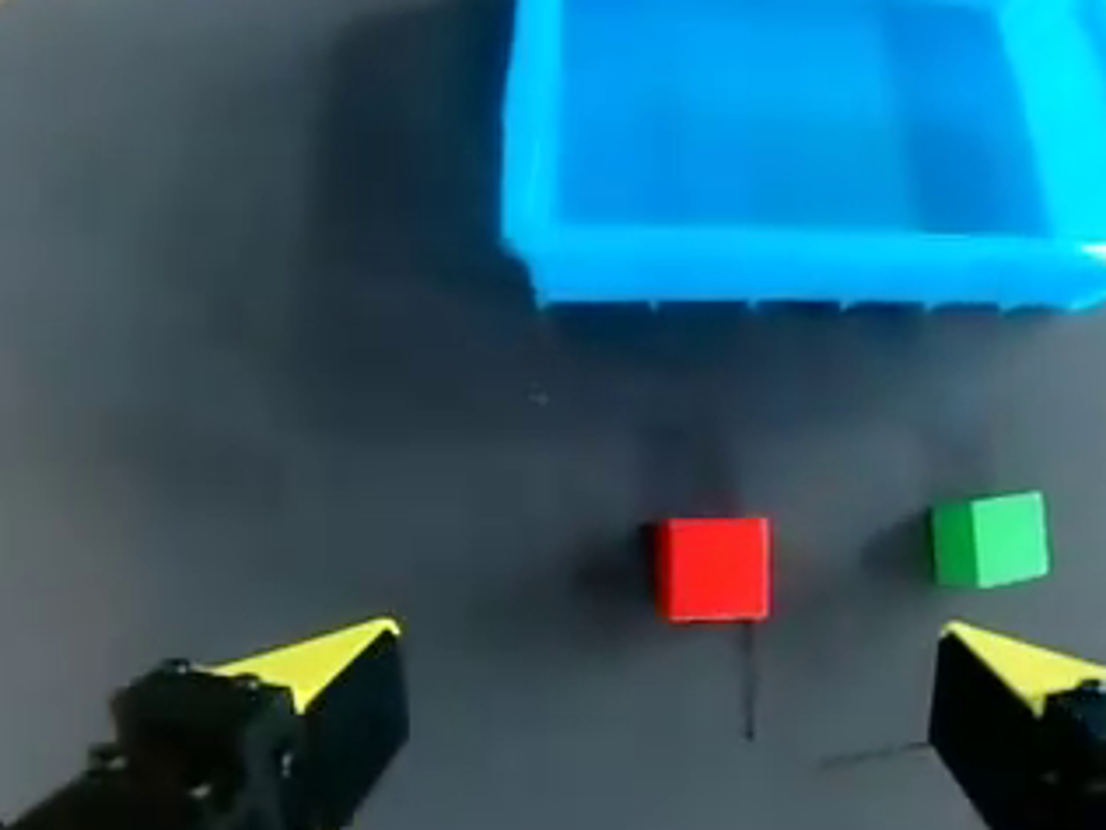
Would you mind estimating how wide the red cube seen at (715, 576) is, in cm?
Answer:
Best guess: 3.2 cm.
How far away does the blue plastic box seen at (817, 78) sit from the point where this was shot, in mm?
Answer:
About 278 mm.
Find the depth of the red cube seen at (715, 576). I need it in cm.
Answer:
It's roughly 20.9 cm from the lens.
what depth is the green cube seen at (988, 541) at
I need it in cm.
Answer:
21.9 cm, roughly.
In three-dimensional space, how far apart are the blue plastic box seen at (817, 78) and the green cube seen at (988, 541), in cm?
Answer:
Estimated: 18.8 cm.
